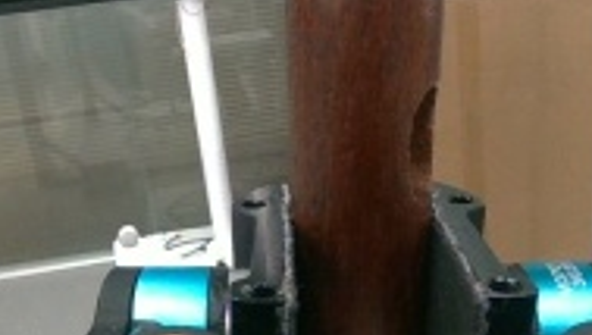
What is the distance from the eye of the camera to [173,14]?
2535 mm

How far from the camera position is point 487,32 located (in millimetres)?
1843

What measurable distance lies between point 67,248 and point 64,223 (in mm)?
102

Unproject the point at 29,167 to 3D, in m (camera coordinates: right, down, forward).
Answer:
(-1.003, 0.002, 2.546)

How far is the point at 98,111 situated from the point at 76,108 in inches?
3.14

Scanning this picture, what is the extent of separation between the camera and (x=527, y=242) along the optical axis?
2005mm

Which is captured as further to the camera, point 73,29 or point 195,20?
point 73,29

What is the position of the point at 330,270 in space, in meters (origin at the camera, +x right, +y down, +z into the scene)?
(0.005, 0.014, 0.094)

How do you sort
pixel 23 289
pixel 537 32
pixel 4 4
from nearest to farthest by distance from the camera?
pixel 4 4
pixel 537 32
pixel 23 289

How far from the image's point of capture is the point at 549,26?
6.097 feet

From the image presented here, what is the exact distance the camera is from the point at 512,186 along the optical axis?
1.963 meters

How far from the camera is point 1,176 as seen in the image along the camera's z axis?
2.535 meters

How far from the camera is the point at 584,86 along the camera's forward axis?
1.912m

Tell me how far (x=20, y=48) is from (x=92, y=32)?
0.262 meters

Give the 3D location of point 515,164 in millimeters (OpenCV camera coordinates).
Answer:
(620, -6, 1946)

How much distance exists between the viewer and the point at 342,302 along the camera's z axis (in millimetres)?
94

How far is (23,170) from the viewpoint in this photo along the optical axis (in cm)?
254.4

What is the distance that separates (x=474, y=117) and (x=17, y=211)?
5.634 ft

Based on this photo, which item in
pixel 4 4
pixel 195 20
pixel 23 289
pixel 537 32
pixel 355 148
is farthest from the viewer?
pixel 23 289

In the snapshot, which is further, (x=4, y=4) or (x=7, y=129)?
(x=7, y=129)

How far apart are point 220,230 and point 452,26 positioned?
1.010m

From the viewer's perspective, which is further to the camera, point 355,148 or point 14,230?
point 14,230

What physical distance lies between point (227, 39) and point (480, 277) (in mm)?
2517
